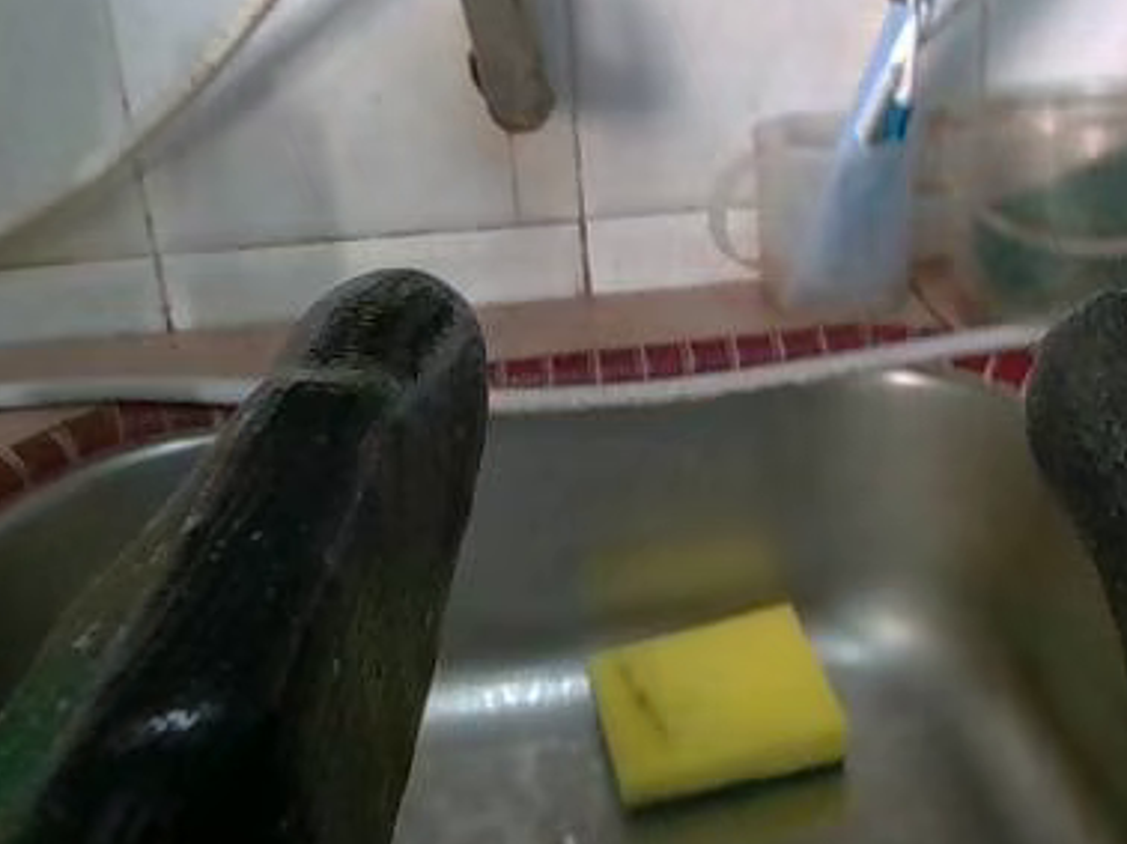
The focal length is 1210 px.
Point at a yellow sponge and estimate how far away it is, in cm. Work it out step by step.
Position in the image: (720, 705)
Opposite edges: (604, 736), (827, 681)
Size in the image = sqrt((827 - 604)**2 + (736 - 681)**2) = 230 px
True size ~ 9.5 cm
Depth = focal length * true size / size in the image = 1210 * 9.5 / 230 = 50.0 cm
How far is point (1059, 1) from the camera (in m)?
0.559
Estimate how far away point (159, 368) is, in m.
0.507
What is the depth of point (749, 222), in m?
0.553
